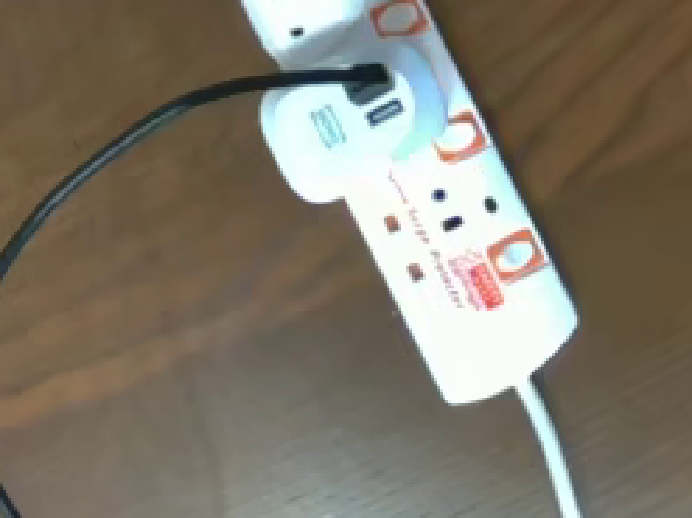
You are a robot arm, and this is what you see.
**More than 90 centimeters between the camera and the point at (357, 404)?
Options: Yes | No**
No

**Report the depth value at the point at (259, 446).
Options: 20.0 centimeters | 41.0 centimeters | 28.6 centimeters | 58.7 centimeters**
41.0 centimeters

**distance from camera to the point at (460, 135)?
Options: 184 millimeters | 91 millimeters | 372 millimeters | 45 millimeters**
372 millimeters

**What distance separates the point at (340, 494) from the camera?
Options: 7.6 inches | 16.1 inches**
16.1 inches

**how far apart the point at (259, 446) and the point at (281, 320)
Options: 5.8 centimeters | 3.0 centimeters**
5.8 centimeters

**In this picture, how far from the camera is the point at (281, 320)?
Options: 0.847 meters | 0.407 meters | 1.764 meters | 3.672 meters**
0.407 meters

